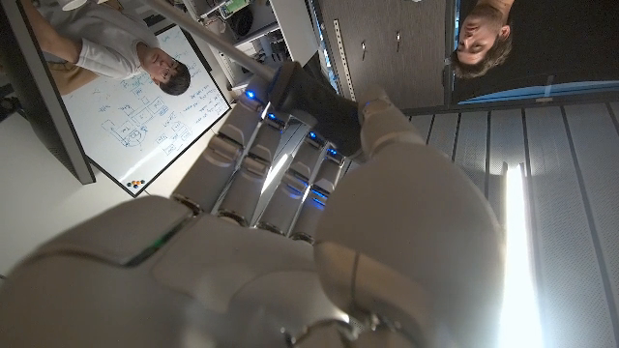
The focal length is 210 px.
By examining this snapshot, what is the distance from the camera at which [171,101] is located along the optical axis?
186.0 cm

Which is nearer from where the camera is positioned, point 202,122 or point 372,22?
point 372,22

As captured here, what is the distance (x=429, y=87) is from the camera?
75.10 inches

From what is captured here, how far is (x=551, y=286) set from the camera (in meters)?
1.00

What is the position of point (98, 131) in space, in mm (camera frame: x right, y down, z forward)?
(-1485, -314, 1539)

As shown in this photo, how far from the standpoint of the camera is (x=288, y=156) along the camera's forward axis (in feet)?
7.49

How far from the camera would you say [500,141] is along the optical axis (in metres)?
1.59

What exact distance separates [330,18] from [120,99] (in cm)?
177.9

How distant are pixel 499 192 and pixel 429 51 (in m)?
1.12

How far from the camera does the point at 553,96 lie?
1604mm

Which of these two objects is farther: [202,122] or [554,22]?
[202,122]

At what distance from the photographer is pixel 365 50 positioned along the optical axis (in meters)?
1.93

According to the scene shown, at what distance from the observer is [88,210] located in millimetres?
1751

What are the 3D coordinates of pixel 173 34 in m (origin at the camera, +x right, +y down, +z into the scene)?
(-1.092, -1.112, 1.780)

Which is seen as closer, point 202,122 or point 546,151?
point 546,151

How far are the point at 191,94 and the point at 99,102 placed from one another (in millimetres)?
648

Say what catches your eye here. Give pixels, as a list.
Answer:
- screwdriver [311, 104]

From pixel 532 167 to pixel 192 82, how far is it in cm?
266.6
